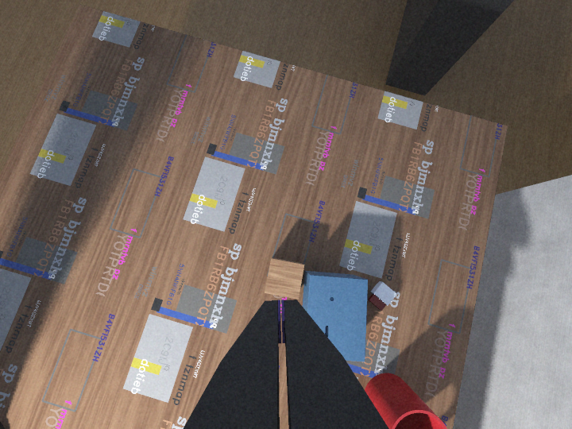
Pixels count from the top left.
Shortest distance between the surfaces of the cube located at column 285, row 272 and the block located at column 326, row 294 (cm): 0.7
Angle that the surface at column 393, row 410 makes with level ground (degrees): 90
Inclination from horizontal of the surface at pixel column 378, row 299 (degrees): 12
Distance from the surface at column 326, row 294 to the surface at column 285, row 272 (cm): 6.0
